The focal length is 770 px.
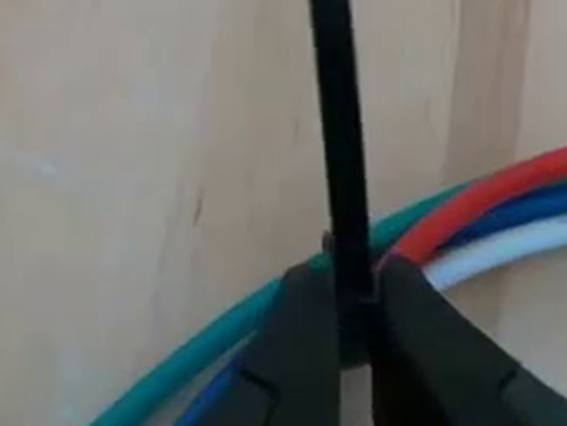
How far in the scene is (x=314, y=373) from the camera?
0.245ft

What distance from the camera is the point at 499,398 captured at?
69 millimetres

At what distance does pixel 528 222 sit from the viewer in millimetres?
129

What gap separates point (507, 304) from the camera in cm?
12.7

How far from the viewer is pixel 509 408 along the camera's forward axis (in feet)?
0.223
